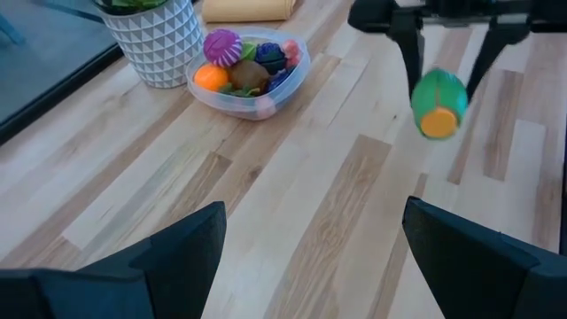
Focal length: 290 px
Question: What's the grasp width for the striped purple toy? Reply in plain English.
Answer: The physical width of the striped purple toy comes out to 2.1 inches.

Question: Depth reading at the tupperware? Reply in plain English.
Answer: Along the camera's viewing axis, the tupperware is 15.4 inches out.

